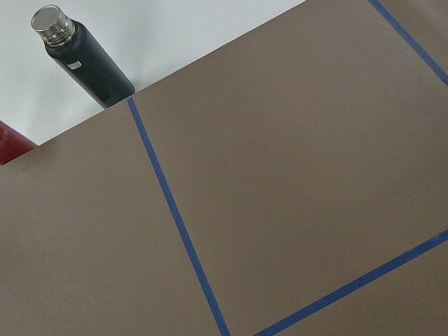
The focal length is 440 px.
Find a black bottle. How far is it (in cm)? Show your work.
Position in the image: (69, 43)
Edge pixels: (66, 71), (96, 41)
Size in pixels = sqrt((96 - 66)^2 + (71 - 41)^2) = 42 px
True size ≈ 6.6 cm
Distance = focal length * true size / size in pixels = 440 * 6.6 / 42 = 69.1 cm
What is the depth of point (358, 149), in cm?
56.4
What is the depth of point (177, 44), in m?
0.85
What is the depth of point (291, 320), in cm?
49.7
